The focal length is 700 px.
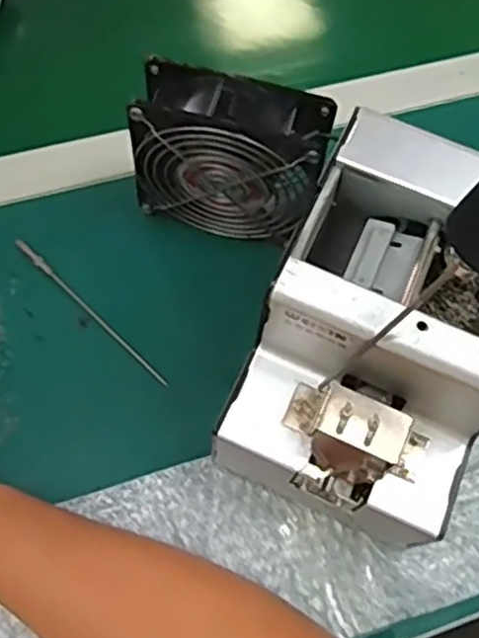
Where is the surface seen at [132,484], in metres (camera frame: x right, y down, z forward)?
(-0.063, 0.098, 0.420)

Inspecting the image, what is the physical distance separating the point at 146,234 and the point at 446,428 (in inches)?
9.82

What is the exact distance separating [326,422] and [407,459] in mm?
53

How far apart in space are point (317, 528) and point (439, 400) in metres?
0.116

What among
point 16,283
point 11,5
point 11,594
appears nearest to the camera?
point 11,594

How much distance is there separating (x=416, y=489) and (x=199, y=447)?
13.9 centimetres

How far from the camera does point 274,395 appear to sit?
37.1 centimetres

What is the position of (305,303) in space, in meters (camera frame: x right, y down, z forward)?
(0.031, -0.007, 0.322)

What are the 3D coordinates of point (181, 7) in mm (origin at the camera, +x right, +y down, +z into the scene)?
(-63, -335, 731)

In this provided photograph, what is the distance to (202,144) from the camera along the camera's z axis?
0.409 meters

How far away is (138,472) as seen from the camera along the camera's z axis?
0.424 meters

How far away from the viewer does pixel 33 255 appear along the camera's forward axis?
0.483m

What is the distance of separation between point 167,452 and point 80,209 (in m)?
0.189

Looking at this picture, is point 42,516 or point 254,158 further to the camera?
point 254,158

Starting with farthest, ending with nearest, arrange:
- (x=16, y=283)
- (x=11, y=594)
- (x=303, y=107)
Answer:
1. (x=16, y=283)
2. (x=303, y=107)
3. (x=11, y=594)

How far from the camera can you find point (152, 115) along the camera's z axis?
0.392m

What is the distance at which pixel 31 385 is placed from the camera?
448mm

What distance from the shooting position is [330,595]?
40.8cm

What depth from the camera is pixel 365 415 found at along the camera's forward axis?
34.3cm

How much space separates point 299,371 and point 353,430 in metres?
0.048

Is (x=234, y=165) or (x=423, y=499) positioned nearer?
(x=423, y=499)

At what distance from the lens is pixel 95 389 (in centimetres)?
45.0
